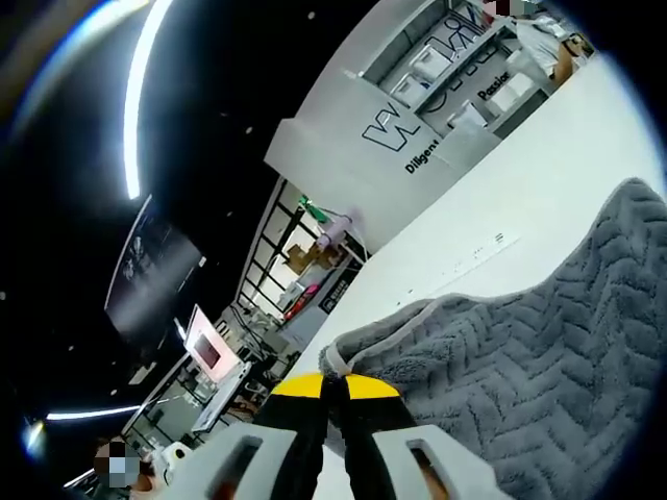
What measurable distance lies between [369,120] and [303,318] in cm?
243.5

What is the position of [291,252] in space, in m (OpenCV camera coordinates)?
(-0.601, -0.219, 2.988)

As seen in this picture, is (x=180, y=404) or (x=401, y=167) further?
(x=180, y=404)

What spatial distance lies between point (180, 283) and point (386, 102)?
254.1 centimetres

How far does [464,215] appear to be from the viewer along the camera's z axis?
1.493ft

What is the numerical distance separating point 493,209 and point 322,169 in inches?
102.41

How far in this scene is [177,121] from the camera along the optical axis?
1417 millimetres

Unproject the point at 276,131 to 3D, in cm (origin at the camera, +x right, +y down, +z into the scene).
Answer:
(-80.5, -189.6, 253.7)

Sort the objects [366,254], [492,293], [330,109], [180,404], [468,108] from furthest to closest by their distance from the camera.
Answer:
1. [180,404]
2. [366,254]
3. [330,109]
4. [468,108]
5. [492,293]

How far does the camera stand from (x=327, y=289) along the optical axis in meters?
2.45

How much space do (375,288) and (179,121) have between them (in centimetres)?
245.5

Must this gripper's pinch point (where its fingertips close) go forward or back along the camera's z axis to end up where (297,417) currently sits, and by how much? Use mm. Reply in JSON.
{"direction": "back", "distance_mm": 61}

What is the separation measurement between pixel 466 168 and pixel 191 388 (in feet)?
12.95

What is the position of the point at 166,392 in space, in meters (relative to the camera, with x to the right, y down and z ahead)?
(-4.769, 3.503, 4.075)

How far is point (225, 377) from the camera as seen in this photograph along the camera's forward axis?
63.0 centimetres

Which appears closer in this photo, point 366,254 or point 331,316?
point 331,316

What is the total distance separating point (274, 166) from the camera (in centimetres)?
282.0

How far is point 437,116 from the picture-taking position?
1.72 m

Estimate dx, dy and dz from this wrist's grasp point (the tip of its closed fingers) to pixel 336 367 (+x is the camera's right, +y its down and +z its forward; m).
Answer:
(-0.011, -0.003, -0.020)

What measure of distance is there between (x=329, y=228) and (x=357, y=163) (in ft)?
2.98

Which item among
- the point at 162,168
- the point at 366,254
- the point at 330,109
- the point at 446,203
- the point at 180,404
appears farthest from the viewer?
the point at 180,404

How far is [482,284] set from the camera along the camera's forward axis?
24.3 centimetres

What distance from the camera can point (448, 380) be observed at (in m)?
0.11

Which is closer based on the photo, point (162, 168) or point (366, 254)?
point (162, 168)

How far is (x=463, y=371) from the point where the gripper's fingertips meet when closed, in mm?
71

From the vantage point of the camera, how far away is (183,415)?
394.8 centimetres

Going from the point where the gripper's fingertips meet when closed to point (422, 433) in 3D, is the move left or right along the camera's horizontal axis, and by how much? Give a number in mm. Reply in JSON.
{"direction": "right", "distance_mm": 20}
